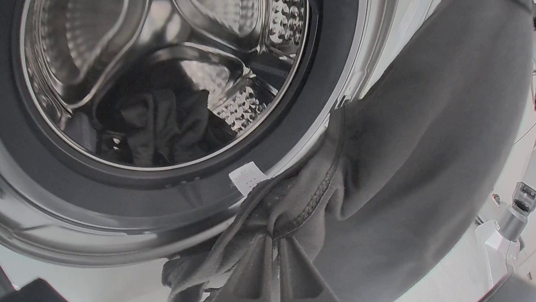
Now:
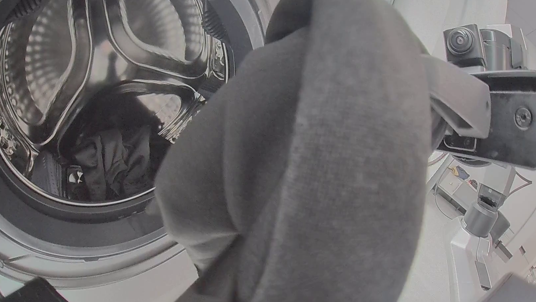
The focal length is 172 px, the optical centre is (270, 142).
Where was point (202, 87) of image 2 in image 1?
[257, 62]
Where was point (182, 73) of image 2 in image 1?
[234, 45]
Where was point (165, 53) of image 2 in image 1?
[220, 20]
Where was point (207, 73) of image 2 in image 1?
[258, 49]
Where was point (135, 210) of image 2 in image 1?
[186, 180]
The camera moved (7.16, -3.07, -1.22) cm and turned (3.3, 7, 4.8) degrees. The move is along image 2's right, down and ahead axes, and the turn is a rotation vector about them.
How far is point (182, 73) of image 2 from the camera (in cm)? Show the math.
Match in image 1: (234, 45)
Lens distortion: too large to triangulate
Estimated depth ≈ 39.2 cm
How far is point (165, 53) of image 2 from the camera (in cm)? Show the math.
Match in image 1: (220, 20)
Lens distortion: too large to triangulate
Estimated depth ≈ 32.5 cm
